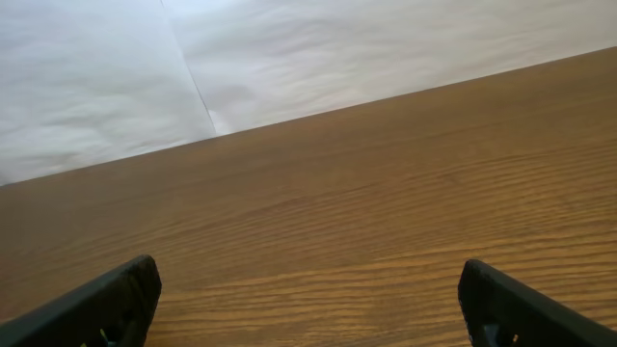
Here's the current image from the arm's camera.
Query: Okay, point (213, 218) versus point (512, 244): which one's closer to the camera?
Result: point (512, 244)
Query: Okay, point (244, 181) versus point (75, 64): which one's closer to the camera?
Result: point (244, 181)
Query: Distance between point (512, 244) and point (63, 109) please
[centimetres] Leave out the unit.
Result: 78.6
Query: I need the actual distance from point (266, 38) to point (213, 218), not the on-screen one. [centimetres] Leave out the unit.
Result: 33.1
